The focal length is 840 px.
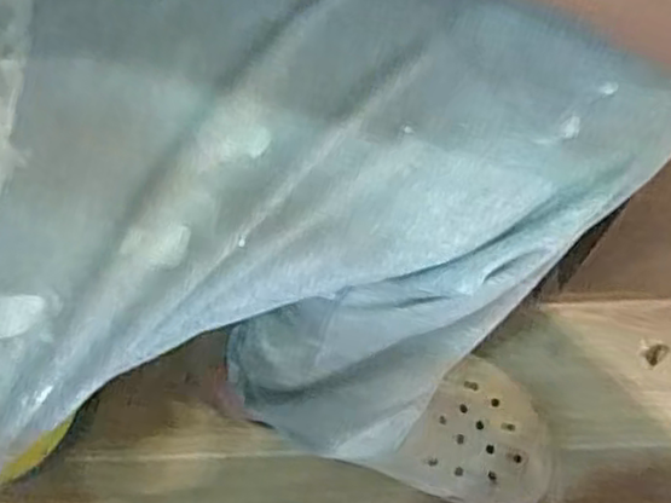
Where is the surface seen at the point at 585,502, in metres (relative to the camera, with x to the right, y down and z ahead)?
(0.204, 0.205, 0.661)

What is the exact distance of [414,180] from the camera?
270 mm

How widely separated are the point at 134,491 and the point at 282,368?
0.22m

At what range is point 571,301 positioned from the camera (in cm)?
70.7

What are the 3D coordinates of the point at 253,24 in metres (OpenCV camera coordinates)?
(-0.025, -0.071, 0.270)

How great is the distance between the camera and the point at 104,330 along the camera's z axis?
31.5 cm

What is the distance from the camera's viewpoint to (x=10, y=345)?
0.32 m

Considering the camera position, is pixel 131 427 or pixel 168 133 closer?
pixel 168 133

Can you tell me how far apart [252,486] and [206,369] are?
104 millimetres

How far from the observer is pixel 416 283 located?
0.32 meters

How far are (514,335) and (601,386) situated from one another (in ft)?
0.28

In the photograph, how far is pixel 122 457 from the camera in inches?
27.69

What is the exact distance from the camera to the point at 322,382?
0.54m

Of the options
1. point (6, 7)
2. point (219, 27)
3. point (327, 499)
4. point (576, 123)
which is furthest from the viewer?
point (327, 499)

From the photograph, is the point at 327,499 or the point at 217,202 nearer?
the point at 217,202

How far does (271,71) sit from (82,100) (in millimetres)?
73

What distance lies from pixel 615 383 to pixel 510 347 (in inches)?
3.71

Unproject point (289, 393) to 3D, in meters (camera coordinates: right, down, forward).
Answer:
(-0.031, 0.098, 0.575)

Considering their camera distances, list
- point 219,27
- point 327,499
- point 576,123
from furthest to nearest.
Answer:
point 327,499, point 219,27, point 576,123

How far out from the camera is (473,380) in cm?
65.0

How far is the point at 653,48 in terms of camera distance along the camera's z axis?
0.554ft
